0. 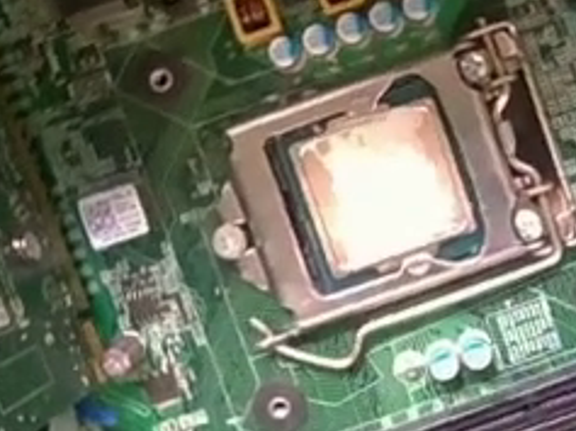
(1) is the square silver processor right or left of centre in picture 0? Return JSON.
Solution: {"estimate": "right"}
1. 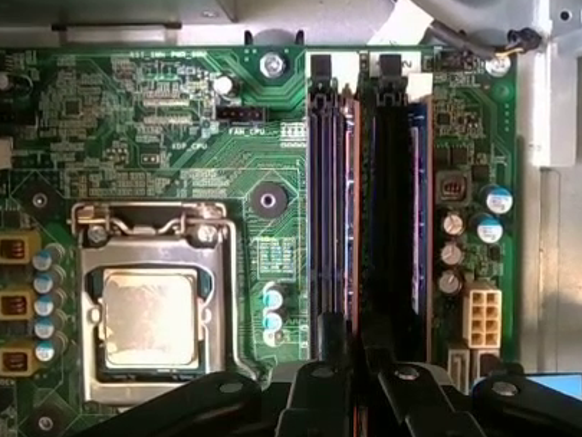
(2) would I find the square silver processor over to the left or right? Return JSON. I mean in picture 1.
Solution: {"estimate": "left"}
